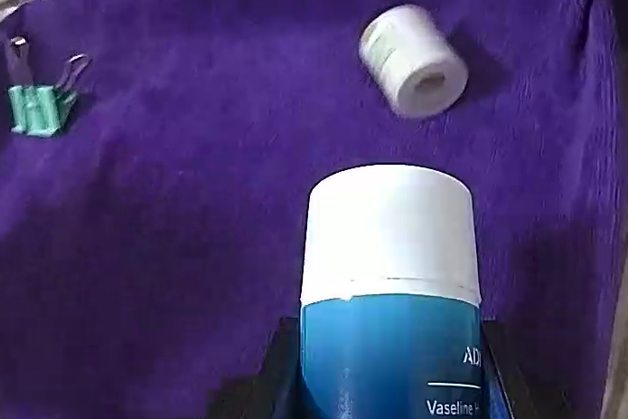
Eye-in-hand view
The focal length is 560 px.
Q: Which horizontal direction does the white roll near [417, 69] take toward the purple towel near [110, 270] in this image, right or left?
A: Left
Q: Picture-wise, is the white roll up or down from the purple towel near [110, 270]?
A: Up
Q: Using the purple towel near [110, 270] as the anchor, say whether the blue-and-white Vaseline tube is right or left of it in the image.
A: Right
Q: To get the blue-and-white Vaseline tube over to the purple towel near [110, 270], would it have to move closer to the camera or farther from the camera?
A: Farther
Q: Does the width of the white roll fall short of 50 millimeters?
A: Yes
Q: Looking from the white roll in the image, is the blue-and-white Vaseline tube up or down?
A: Down
